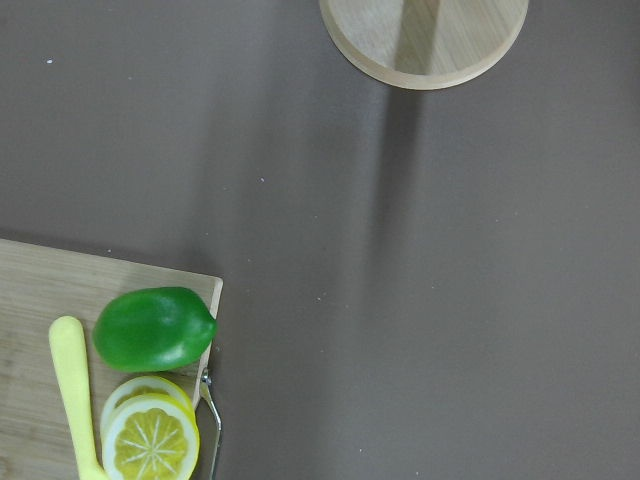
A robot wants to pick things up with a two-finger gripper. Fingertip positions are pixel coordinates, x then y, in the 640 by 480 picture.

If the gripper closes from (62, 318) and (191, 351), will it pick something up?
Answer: No

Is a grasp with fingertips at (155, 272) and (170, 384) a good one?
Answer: Yes

